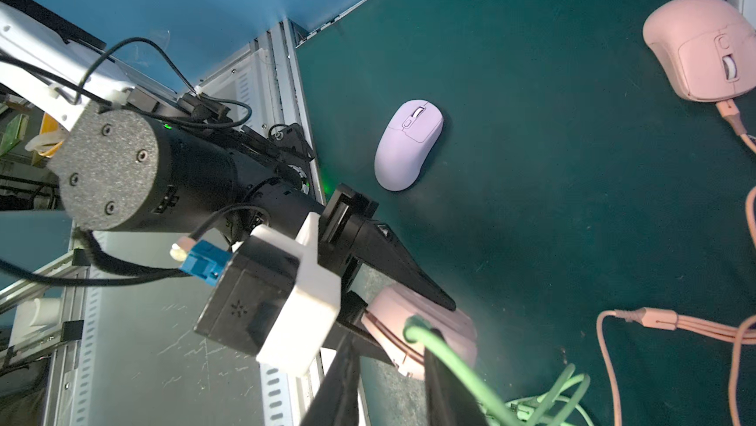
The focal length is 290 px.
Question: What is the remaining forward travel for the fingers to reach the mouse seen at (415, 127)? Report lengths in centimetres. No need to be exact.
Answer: 28

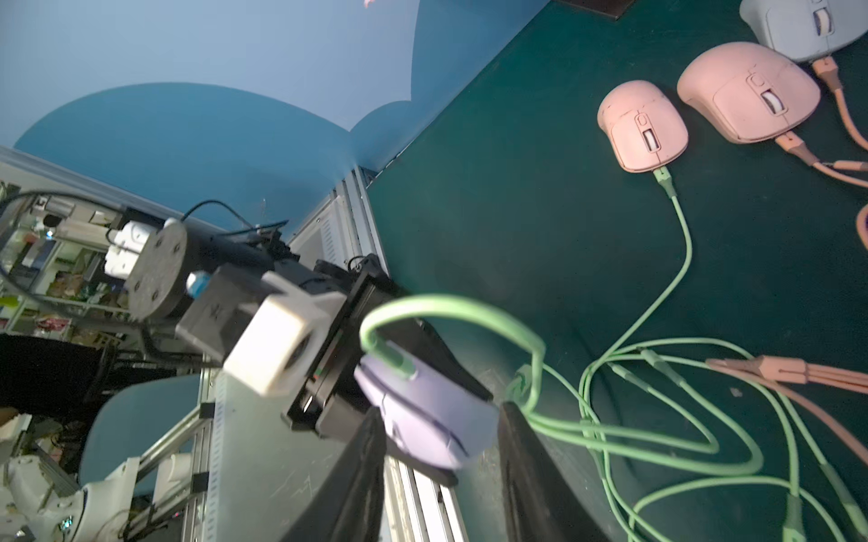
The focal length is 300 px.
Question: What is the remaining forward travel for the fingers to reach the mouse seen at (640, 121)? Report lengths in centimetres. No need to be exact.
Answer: 26

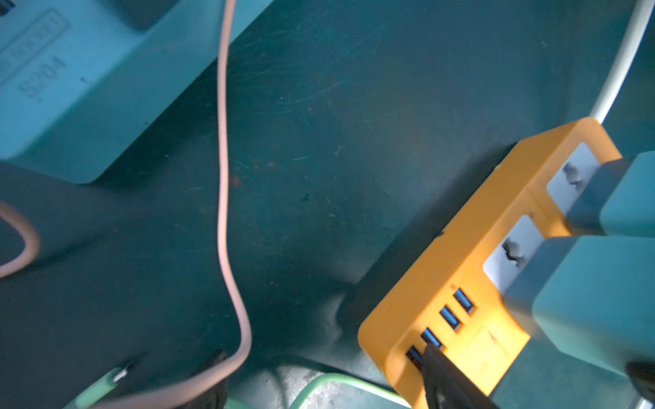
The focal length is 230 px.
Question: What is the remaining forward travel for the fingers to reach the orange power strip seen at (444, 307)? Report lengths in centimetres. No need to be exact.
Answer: 1

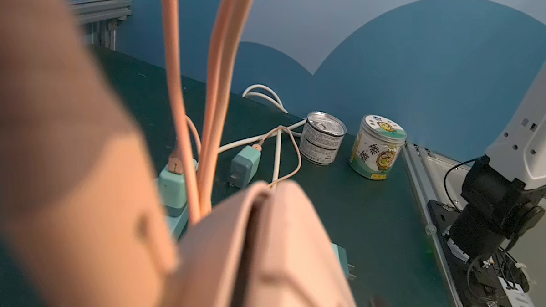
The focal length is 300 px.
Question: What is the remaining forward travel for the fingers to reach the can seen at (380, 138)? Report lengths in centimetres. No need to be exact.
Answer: 39

